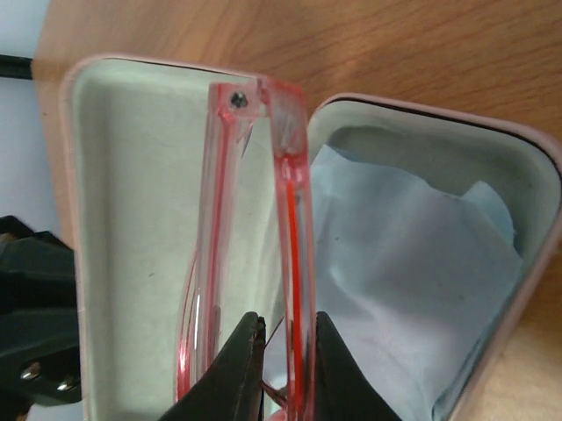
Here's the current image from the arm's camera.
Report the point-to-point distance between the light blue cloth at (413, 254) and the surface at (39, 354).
146 millimetres.

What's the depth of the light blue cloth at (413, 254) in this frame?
93 millimetres.

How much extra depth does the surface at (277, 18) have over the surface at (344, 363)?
67 millimetres.

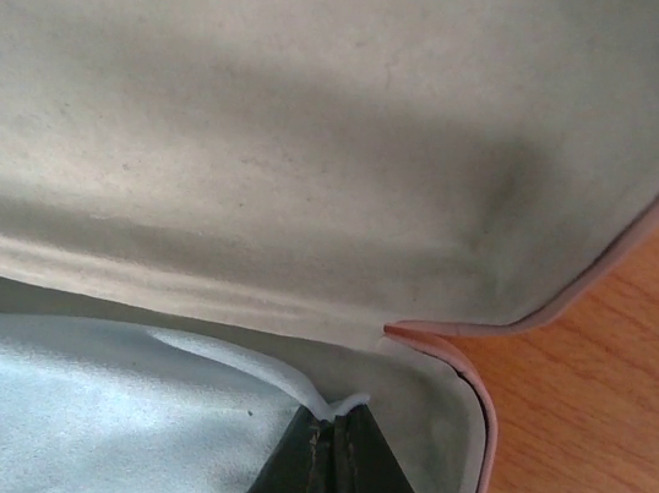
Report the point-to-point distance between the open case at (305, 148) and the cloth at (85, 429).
71 millimetres.

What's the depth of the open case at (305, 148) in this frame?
84 millimetres.

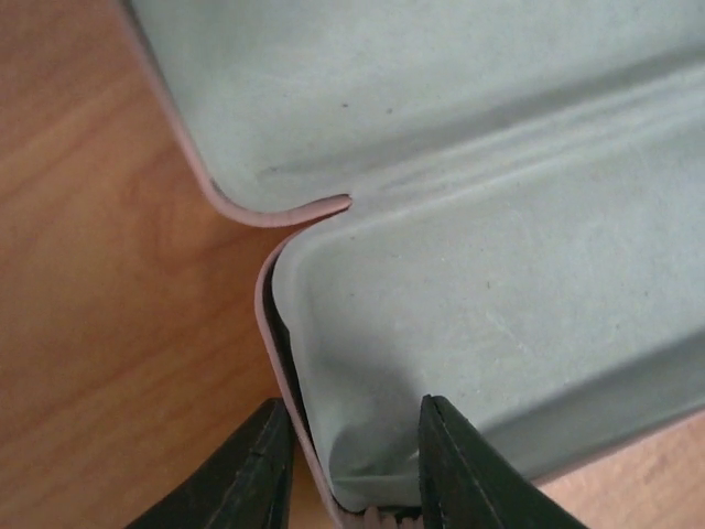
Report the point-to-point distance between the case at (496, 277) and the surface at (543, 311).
15 millimetres.

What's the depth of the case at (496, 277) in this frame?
104 millimetres.

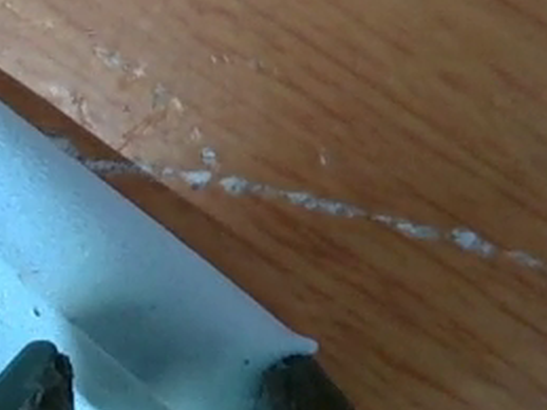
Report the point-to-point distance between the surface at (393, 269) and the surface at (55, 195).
38 millimetres.

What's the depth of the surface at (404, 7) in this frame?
84 millimetres.

